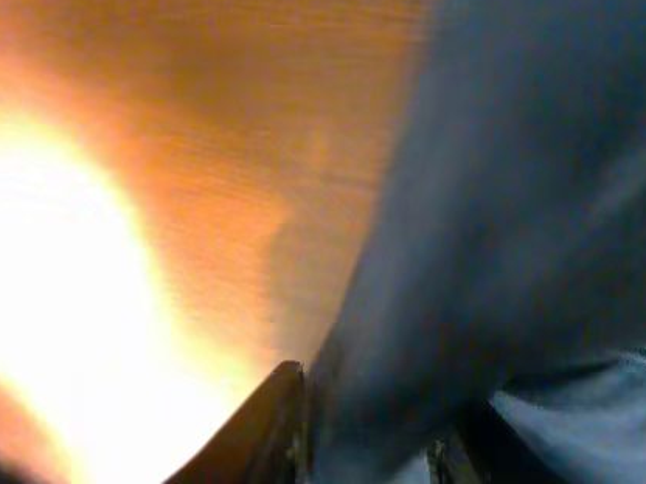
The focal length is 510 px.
Input: Someone facing the camera is told to glance toward the navy garment at column 626, row 183. With 12 o'clock straight ahead, should they glance nearer 9 o'clock or 3 o'clock?
1: 9 o'clock
2: 3 o'clock
Output: 1: 9 o'clock
Input: If this photo were rotated 360 degrees, which side would the navy garment at column 626, row 183 be on, right or left?
1: left
2: right
Output: 2: right
